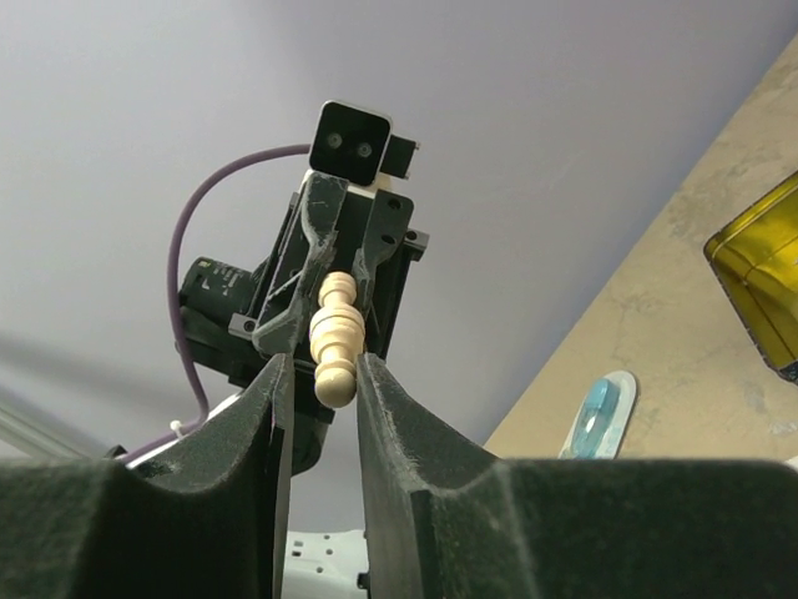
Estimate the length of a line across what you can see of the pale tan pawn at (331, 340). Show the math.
Physical span ≈ 1.5 cm
Opposite edges: (311, 340), (363, 340)
Span in the image = 363 - 311 = 52 px
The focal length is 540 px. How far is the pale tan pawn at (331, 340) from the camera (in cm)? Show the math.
Depth = focal length * physical span / span in the image = 540 * 1.5 / 52 = 15.6 cm
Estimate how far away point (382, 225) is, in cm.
26.7
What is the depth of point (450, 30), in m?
0.649
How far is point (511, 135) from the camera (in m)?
0.674
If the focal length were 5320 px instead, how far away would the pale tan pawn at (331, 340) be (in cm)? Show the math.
Depth = focal length * physical span / span in the image = 5320 * 1.5 / 52 = 153.5 cm
